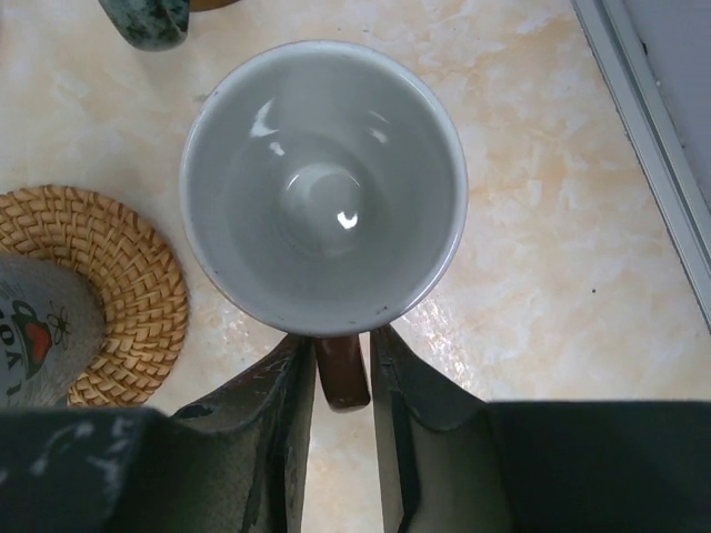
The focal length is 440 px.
Operator: Looking at this photo, is the point at (71, 185) or the point at (433, 214) farther from where the picture was taken?
Robot: the point at (71, 185)
Operator: Looking at this photo, is the printed cup at (33, 334) or the point at (58, 82) farther from where the picture was taken?
Robot: the point at (58, 82)
Operator: Looking at this photo, is the point at (339, 227) or the metal frame rail at (656, 133) farther from where the picture was taken?
Robot: the metal frame rail at (656, 133)
Operator: Looking at this photo, is the grey-white cup at (323, 189) or the point at (43, 32) farther from where the picture was taken?
Robot: the point at (43, 32)
Operator: What distance separates the woven coaster at (112, 279) from the camera (millimetres)?
Robot: roughly 185 mm
Operator: Has the point at (518, 190) got more than 100 mm of space between it and the camera? Return a boolean.
Robot: true
Operator: I need the actual distance from the grey-white cup at (323, 189) to the printed cup at (33, 334), not the on-screen one. (Unit: millimetres)
Robot: roughly 90 mm
